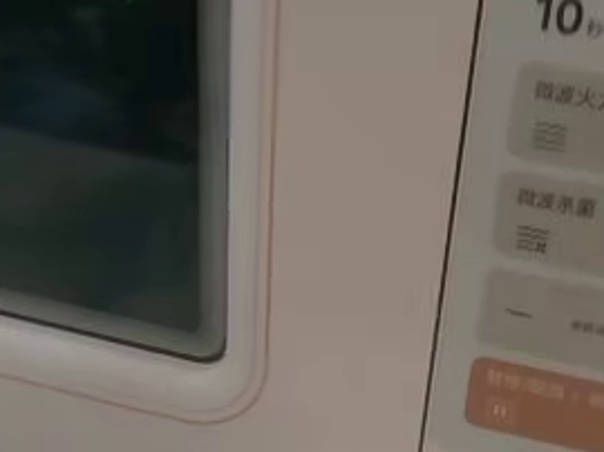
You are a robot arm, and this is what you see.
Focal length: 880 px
Q1. How far off is the spot at (459, 399) from the orange button at (576, 412)?
A1. 3.2 cm.

Q2. how far away is the spot at (200, 424) from the spot at (372, 332)
A2. 7.0 cm.

Q3. What is the depth value of the spot at (372, 332)?
A3. 24.3 cm.

Q4. What depth would a depth sensor at the camera report for the orange button at (576, 412)?
A4. 22.7 cm.

